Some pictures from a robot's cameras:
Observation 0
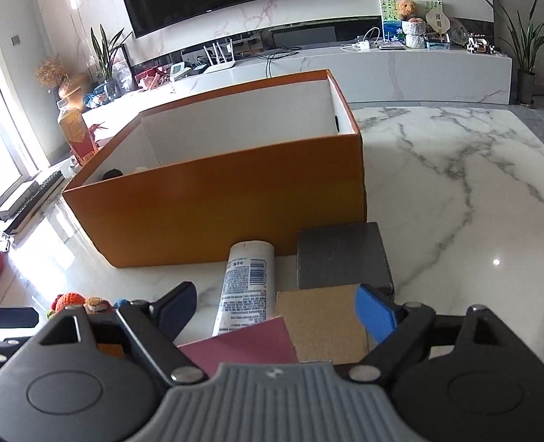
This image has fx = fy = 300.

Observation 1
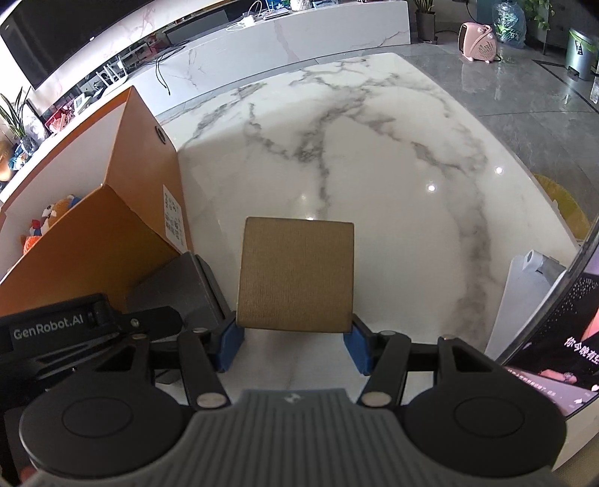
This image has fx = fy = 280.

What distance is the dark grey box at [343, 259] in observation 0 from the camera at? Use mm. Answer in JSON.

{"result_mm": 228}

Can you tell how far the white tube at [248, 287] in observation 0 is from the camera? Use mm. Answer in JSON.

{"result_mm": 243}

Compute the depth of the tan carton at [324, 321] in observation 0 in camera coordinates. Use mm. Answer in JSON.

{"result_mm": 179}

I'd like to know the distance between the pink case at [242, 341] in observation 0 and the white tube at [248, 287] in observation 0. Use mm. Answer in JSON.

{"result_mm": 107}

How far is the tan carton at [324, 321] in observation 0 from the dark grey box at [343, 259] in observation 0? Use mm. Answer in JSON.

{"result_mm": 64}

